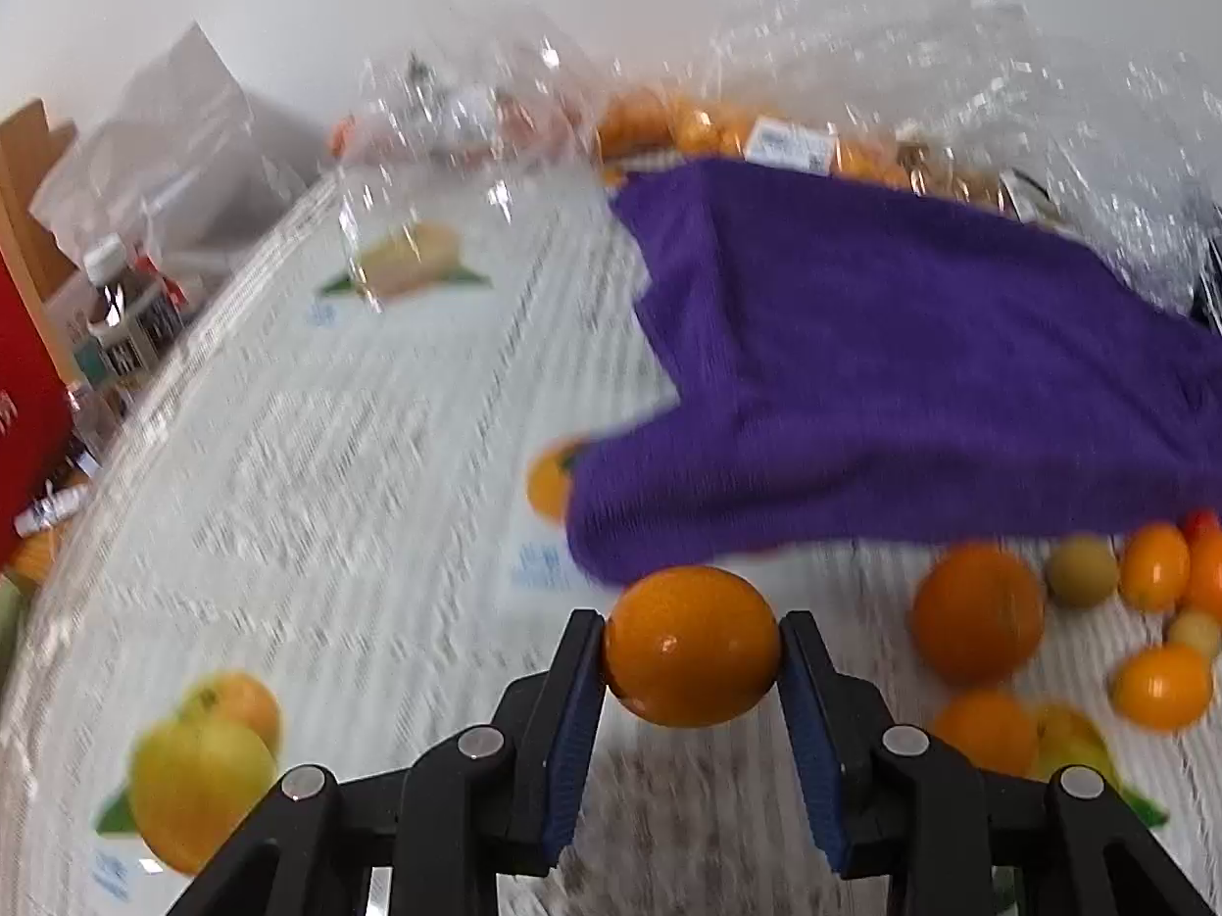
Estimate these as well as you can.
Q: If I poke the purple towel at pixel (x=882, y=363) on its left side, will it slide toward the centre of the photo?
A: No.
Q: Splitting the image down the middle and listing items per half, on which half's list, right or left, does the purple towel at pixel (x=882, y=363) not appear?
A: Left.
